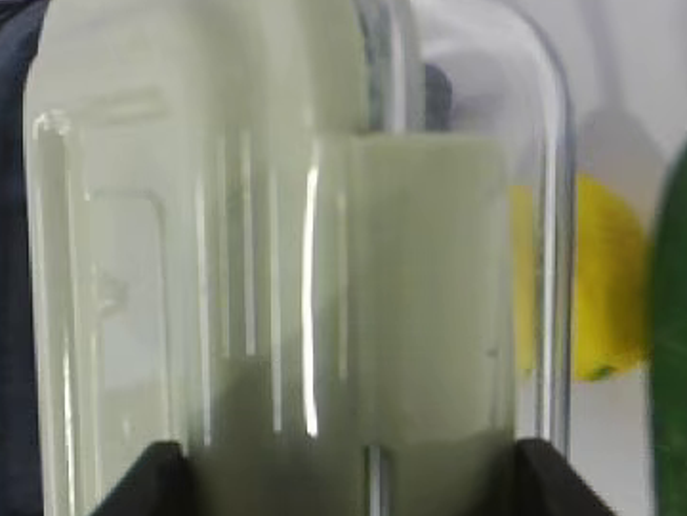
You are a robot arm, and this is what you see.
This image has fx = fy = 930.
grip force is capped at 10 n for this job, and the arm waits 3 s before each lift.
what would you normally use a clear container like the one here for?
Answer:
storing or carrying things
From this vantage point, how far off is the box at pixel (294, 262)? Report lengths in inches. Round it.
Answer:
4 in
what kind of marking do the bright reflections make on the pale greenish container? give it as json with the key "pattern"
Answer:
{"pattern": "vertical streaks"}
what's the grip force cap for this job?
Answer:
10 n
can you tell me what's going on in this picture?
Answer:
it's a blurry close-up of shiny see-through and pale plastic-looking containers, with other colourful items on a white surface at the right and dark gripper parts along the bottom.
